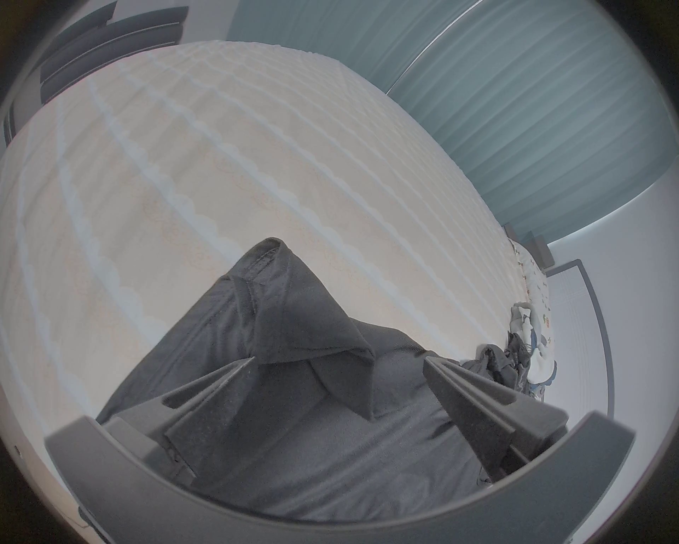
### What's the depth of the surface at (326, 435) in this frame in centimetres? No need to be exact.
11 cm

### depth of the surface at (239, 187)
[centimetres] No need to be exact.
14 cm

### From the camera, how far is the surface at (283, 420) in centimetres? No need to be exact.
10 cm

